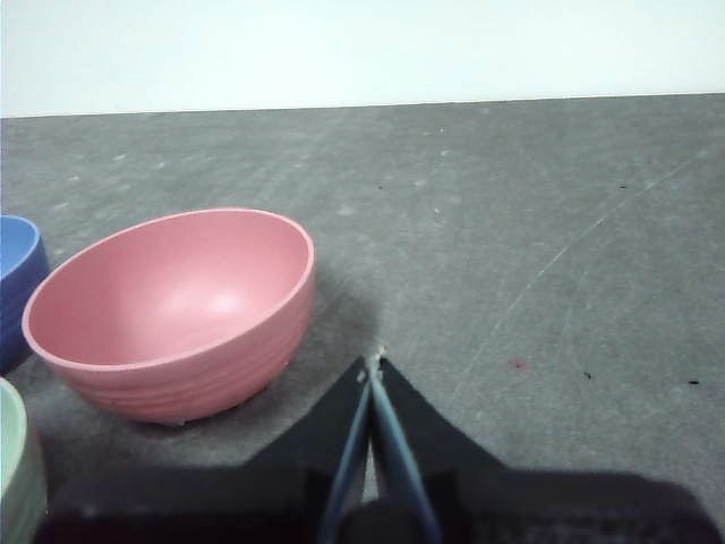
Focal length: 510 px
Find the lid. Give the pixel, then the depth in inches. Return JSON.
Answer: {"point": null, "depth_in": null}
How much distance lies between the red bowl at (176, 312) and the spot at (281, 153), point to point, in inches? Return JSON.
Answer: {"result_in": 13}
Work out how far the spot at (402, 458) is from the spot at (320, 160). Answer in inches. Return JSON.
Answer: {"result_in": 21}
